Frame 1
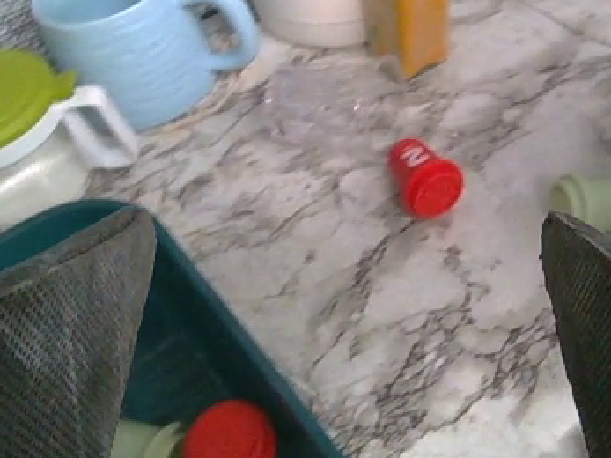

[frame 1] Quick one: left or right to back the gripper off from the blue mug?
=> Right.
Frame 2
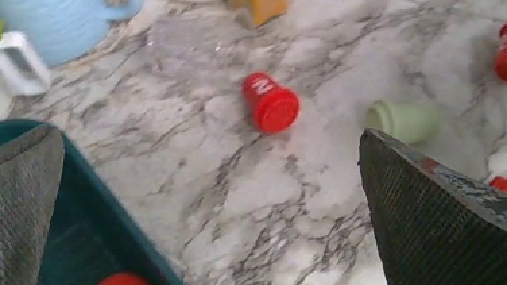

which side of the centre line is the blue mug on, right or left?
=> Left.
